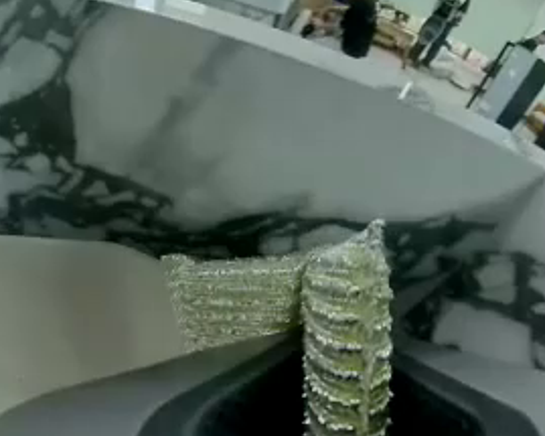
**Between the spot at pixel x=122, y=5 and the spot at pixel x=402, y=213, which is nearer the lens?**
the spot at pixel x=122, y=5

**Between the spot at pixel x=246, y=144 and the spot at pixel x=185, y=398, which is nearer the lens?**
the spot at pixel x=185, y=398

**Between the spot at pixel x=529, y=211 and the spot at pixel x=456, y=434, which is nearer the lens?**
the spot at pixel x=456, y=434

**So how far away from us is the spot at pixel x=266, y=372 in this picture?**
roughly 8.8 cm

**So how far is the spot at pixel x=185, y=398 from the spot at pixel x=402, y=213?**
roughly 10.6 cm

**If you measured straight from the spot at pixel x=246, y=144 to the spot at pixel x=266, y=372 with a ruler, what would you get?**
roughly 7.5 cm

